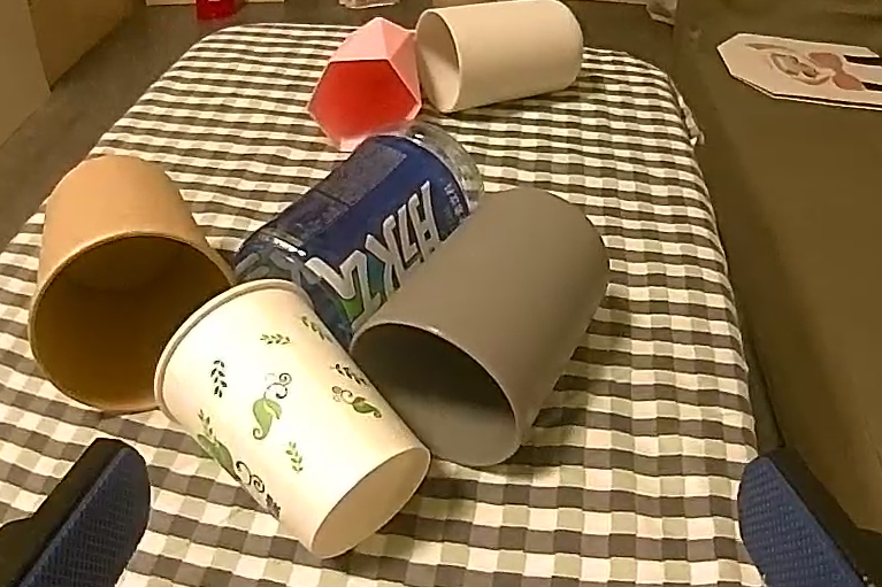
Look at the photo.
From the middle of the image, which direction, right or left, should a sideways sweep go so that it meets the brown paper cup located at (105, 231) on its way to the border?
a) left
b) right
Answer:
a
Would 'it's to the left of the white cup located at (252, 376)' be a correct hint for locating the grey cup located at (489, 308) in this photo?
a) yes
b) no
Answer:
b
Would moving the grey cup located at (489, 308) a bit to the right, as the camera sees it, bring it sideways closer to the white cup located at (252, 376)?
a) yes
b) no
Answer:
b
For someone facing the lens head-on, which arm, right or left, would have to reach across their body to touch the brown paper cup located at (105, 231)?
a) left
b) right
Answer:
a
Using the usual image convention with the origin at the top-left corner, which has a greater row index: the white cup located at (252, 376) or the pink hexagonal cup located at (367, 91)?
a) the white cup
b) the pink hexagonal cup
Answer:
a
